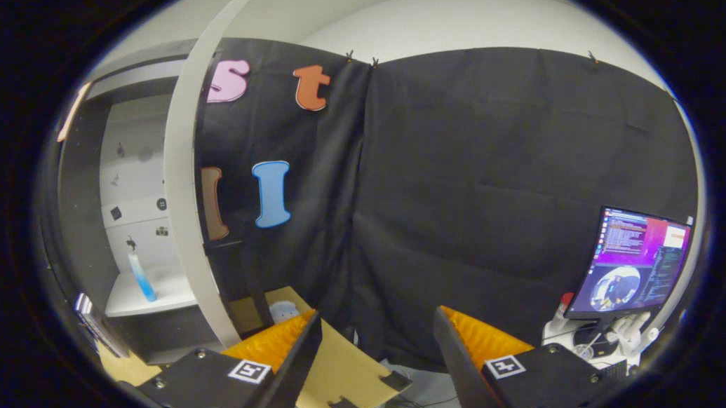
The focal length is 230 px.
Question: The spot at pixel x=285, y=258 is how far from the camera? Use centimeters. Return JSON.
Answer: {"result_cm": 100.2}

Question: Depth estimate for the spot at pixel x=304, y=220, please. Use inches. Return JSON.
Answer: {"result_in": 39.9}

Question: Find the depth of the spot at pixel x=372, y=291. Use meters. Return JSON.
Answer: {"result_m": 1.150}

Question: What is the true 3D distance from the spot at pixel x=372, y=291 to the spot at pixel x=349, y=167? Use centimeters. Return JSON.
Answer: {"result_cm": 75.4}

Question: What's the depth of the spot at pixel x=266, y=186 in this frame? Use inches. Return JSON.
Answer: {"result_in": 35.2}

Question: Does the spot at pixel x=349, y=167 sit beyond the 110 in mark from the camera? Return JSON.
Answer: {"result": false}

